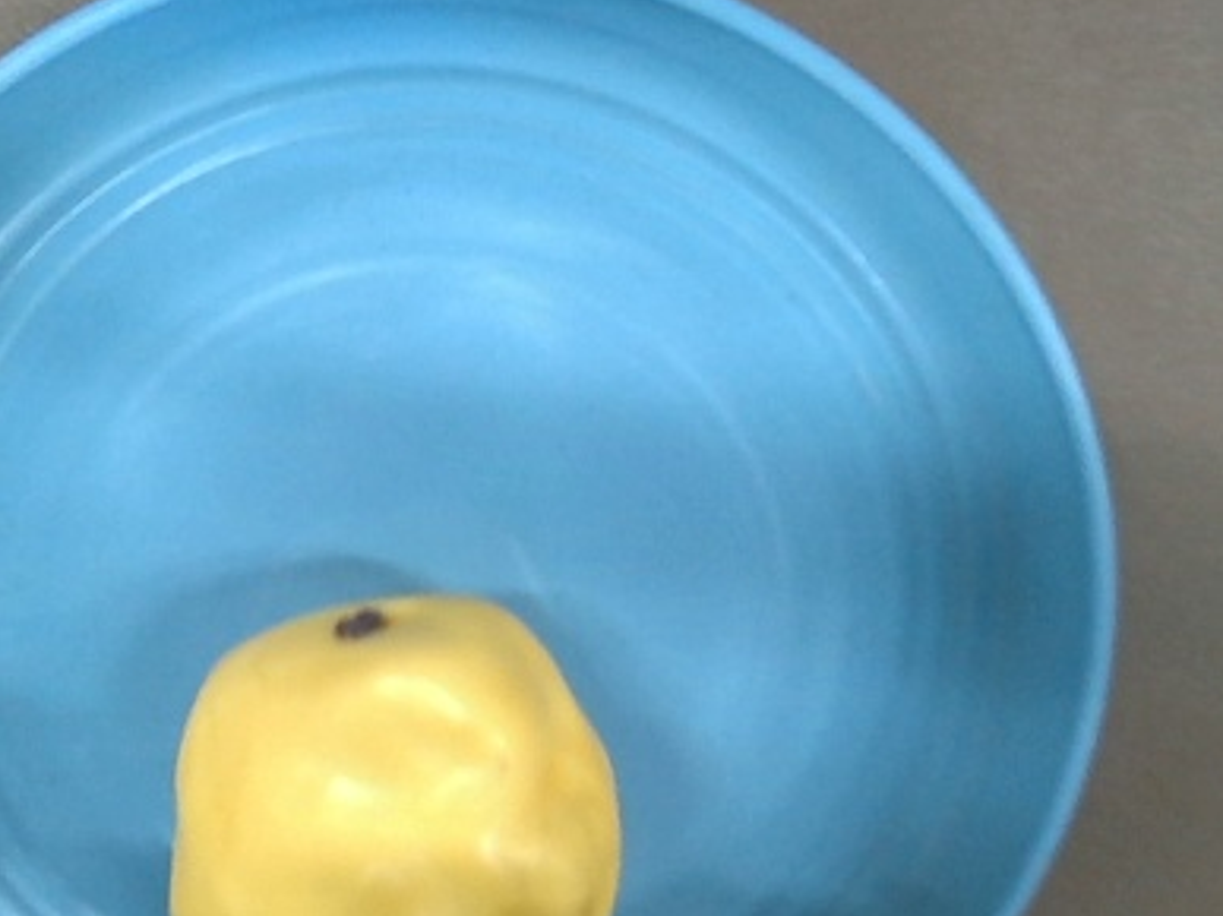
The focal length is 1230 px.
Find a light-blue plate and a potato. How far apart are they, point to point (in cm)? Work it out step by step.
Light-blue plate: at (703, 289), depth ≈ 17.8 cm
Potato: at (396, 879), depth ≈ 15.4 cm
Offset across the image ≈ 9.1 cm
Depth offset = 17.8 - 15.4 = 2.4 cm
Straight-line distance = √(offset across the image² + depth offset²) = √(9.1² + 2.4²) = 9.4 cm
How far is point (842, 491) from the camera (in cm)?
18.5
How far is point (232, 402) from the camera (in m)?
0.184
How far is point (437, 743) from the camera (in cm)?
15.3
